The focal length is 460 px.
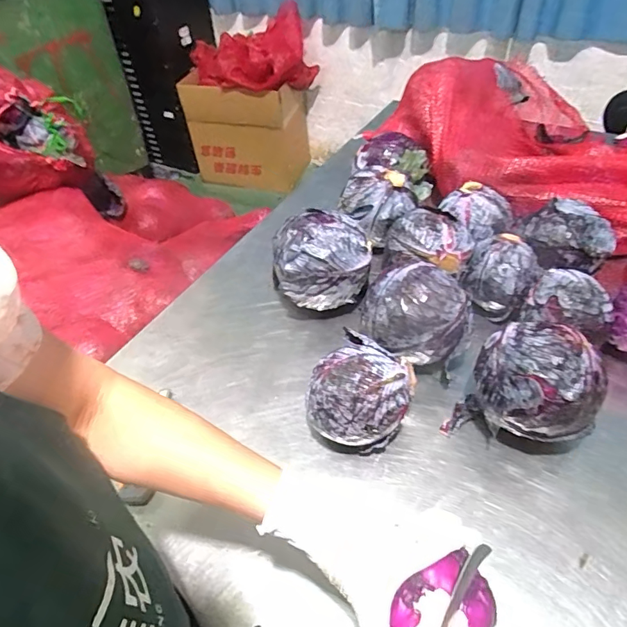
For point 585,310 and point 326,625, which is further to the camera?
point 585,310

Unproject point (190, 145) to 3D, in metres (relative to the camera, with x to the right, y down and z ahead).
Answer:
(-0.635, -0.866, 2.400)

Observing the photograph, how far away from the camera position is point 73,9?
1722 millimetres

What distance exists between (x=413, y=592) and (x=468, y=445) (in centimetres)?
24.5

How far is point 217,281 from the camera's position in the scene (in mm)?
819

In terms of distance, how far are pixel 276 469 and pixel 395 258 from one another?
0.43 meters

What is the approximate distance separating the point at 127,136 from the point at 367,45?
3.767 ft

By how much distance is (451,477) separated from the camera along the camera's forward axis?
1.784ft

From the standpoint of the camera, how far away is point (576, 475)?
53.8cm

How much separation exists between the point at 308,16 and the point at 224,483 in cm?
226.2

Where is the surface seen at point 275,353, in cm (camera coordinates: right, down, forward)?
(-5.7, 6.0, 69.2)

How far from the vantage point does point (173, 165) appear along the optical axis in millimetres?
2518

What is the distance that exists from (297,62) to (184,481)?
6.696 ft

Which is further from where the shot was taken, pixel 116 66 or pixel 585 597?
pixel 116 66

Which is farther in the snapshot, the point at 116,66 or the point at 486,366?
the point at 116,66

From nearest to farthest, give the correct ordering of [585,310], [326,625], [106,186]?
[326,625], [585,310], [106,186]

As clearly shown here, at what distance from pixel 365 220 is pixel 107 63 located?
179.0cm

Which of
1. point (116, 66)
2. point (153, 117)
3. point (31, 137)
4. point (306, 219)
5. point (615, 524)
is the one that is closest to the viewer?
point (615, 524)

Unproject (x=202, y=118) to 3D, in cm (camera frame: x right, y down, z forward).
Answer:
(-55.1, -96.3, 229.9)

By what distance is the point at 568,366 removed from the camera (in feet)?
1.60

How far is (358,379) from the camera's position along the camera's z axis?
1.704 ft

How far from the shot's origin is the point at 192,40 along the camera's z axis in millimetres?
2204

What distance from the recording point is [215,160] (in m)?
2.42
